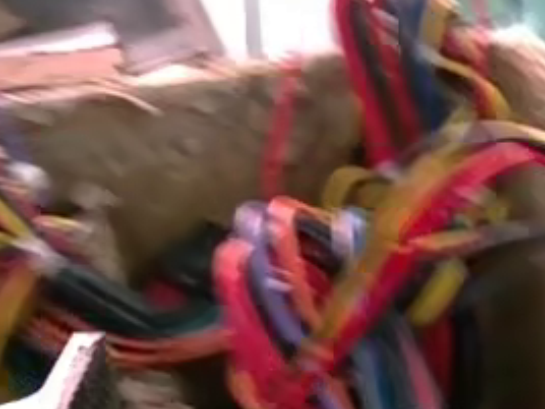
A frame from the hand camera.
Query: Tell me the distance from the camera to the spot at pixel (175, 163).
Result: 8.6 inches
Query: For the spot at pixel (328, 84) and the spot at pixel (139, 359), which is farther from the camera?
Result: the spot at pixel (328, 84)
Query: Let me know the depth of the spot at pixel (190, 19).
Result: 49.3 inches
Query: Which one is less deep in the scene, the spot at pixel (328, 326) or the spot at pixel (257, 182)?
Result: the spot at pixel (328, 326)
